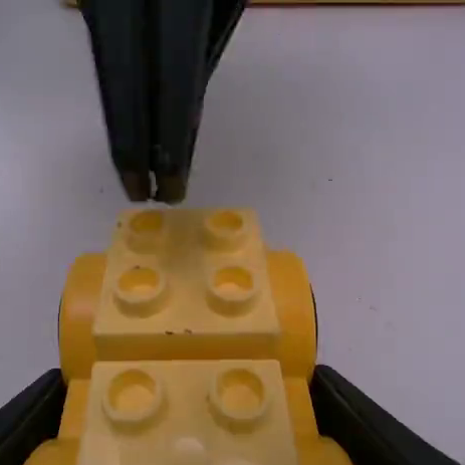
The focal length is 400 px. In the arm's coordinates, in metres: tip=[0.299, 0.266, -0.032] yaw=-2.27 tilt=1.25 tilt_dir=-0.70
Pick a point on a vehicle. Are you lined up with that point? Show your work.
Vehicle: pixel (188, 326)
Where the gripper would land if lowered straight down: (191, 390)
Error right in the image ≈ 0.000 m
Error up in the image ≈ -0.003 m
Image right, in the arm's axes = (cos(yaw), sin(yaw)) = (cos(-2.27), sin(-2.27)) = (-0.644, -0.765)
Image up, in the arm's axes = (-sin(yaw), cos(yaw)) = (0.765, -0.644)
Move = error right · image right + error up · image up = 0.000 · (-0.644, -0.765) + (-0.003) · (0.765, -0.644) = (-0.002, 0.002) m
New position = tip + move = (0.299, 0.266) + (-0.002, 0.002) = (0.297, 0.268) m
Length of the move = √((-0.002)² + 0.002²) = 0.003 m
Lined up (within 0.02 m)? 0.003 < 0.02, so yes
